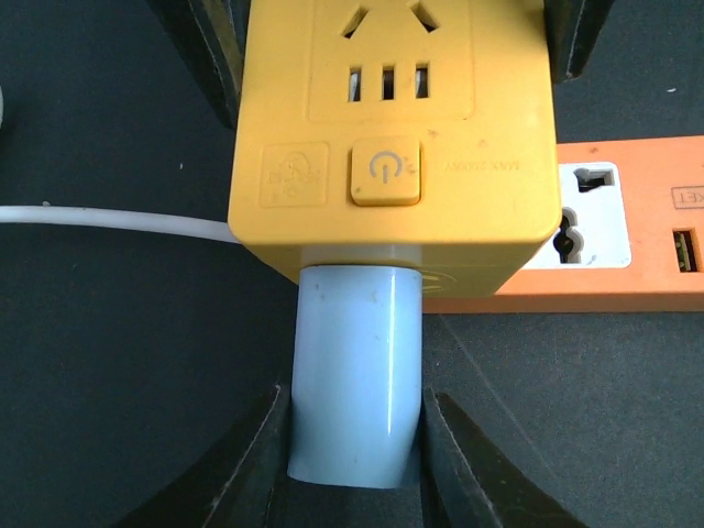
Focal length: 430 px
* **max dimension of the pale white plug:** 1.6 inches
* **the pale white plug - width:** 1.0 inches
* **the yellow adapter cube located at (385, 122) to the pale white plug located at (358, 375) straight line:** 1.8 inches
